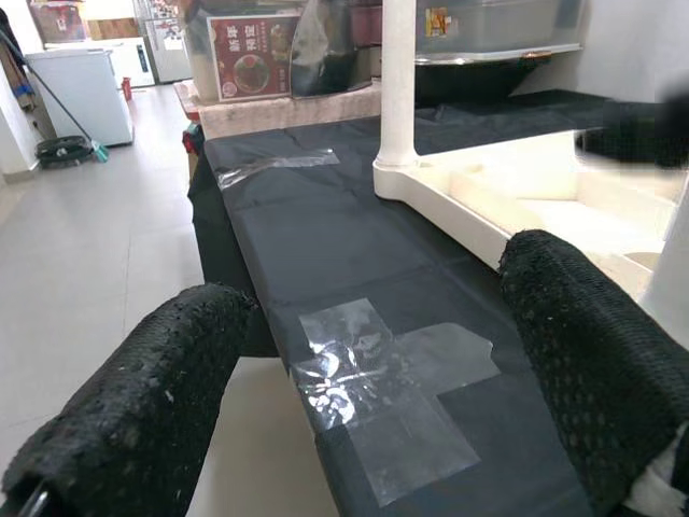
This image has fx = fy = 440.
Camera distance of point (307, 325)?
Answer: Somewhere near 31.3 cm.
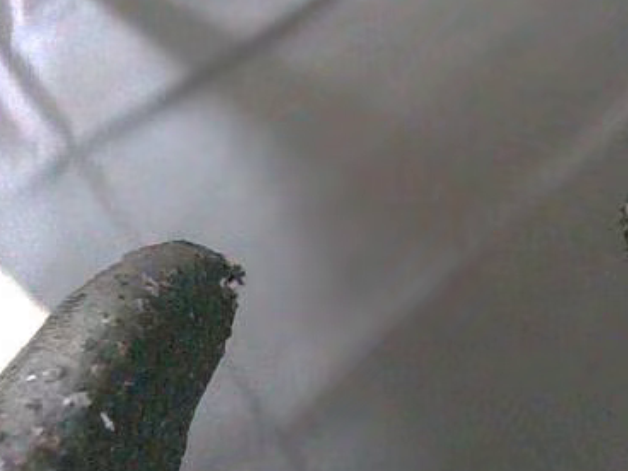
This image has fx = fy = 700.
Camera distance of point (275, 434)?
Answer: Somewhere near 21.7 cm.
